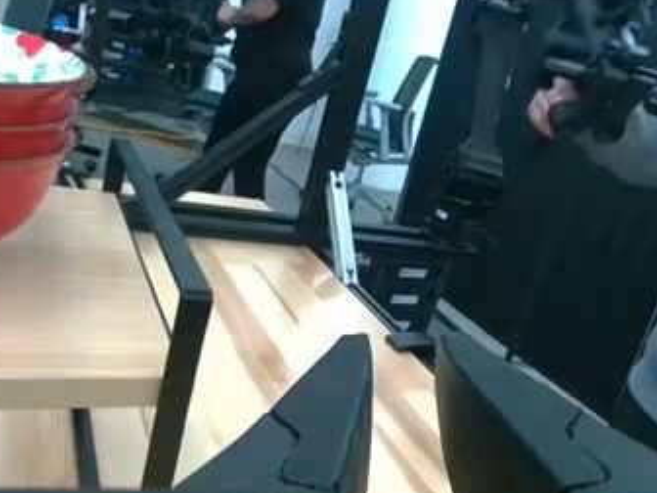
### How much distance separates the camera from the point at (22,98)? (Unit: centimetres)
approximately 20.5 cm

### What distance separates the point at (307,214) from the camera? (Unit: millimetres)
approximately 830 mm

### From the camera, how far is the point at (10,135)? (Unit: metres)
approximately 0.207 m

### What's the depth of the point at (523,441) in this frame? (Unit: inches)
approximately 2.6 in

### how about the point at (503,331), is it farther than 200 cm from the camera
yes

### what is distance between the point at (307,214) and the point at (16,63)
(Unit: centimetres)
approximately 56.8 cm

